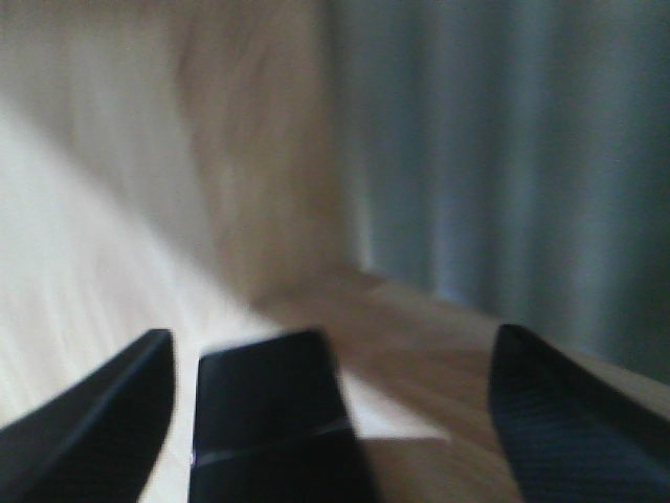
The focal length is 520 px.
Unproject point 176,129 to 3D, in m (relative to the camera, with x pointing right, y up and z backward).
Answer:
(-0.095, 0.063, -0.309)

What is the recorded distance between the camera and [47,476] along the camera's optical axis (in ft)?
0.20

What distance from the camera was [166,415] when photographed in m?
0.10

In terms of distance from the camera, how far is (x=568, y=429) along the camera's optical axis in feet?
0.26

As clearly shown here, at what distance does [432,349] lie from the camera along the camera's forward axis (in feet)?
1.04

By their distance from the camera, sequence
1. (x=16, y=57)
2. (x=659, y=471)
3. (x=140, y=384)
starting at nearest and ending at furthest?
(x=659, y=471)
(x=140, y=384)
(x=16, y=57)

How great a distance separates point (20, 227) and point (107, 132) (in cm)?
6.6

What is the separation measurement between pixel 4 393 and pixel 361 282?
0.806ft

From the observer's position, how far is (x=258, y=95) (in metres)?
0.34

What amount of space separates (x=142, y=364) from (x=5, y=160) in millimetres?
212

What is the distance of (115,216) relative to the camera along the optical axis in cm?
29.3

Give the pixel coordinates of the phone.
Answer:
[267, 420]

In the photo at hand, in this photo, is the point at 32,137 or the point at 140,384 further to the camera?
the point at 32,137

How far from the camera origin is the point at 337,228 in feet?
1.37

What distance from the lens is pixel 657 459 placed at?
6.8cm

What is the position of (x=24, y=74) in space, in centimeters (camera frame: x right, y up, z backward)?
(-15.2, 7.8, -25.3)

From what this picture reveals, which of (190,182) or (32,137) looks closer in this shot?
(32,137)

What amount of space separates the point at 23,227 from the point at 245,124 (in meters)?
0.14
